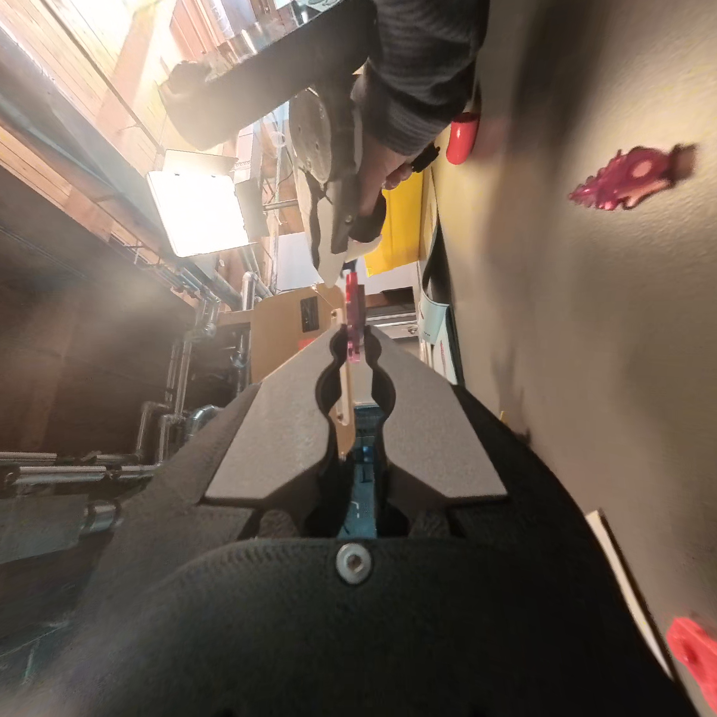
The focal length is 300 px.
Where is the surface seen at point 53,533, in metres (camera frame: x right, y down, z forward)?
(-1.802, 1.033, 1.775)

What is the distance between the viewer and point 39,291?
2116mm

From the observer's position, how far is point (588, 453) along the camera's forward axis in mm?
101

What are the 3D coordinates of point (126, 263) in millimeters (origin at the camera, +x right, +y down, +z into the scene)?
(-2003, -824, 2596)

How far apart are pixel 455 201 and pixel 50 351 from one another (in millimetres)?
2962

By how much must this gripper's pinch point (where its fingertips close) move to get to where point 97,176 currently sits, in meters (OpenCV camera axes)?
(-1.796, -1.236, 1.919)

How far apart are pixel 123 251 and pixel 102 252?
49.0 centimetres

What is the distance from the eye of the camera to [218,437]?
78 mm

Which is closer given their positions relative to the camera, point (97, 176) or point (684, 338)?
point (684, 338)

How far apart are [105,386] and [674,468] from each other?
327.5 centimetres

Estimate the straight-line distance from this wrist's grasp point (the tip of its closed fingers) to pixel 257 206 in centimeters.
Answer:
102.4

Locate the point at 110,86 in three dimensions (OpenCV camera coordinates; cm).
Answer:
(-210.3, -230.8, 254.9)

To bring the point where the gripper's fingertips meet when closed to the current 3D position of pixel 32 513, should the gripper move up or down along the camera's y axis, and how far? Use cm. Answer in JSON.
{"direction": "down", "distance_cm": 88.3}

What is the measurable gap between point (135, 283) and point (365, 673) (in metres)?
3.454

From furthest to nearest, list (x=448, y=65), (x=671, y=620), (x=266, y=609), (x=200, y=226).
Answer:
(x=200, y=226) → (x=448, y=65) → (x=671, y=620) → (x=266, y=609)

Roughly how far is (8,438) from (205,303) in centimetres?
192.6

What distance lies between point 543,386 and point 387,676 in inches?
4.72

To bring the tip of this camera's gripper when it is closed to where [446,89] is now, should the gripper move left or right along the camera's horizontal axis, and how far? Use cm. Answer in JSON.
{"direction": "right", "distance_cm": 4.9}

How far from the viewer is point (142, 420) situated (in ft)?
8.827

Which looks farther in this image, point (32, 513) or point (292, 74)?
point (32, 513)

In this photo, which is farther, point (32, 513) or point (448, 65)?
point (32, 513)

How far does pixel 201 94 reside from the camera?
0.489ft

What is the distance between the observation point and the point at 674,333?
6.7 cm

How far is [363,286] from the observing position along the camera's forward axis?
12.9cm

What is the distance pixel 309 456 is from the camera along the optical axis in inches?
2.85

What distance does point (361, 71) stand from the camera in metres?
0.192

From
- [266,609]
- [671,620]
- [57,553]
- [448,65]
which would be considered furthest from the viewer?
[57,553]
